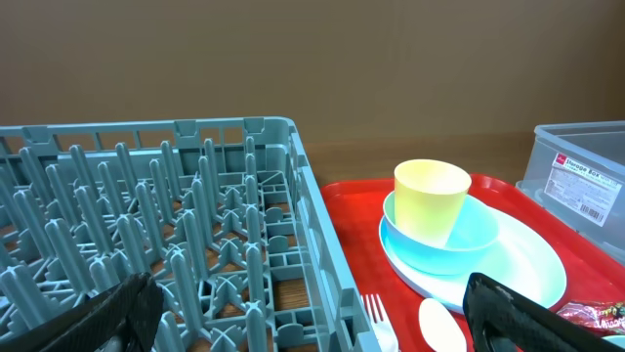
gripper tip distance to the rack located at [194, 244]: 22.8 cm
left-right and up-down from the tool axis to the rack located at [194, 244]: left: 10.9 cm, then down: 11.3 cm
